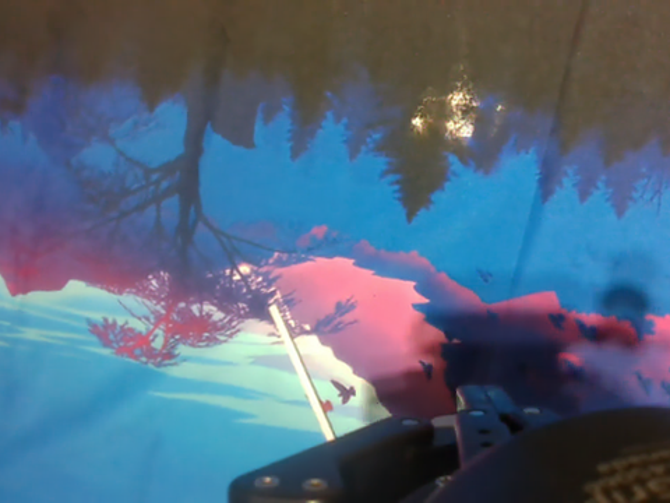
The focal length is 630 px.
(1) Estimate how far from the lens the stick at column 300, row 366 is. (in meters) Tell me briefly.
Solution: About 0.442 m from the camera.
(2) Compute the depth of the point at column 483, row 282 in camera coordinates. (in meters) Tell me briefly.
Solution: Approximately 0.415 m.
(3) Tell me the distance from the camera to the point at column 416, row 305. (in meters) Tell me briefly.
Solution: Approximately 0.425 m.
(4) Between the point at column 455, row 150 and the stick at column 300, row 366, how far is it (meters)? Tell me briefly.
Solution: Close to 0.182 m.
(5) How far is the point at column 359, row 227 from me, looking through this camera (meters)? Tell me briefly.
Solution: Around 0.427 m.
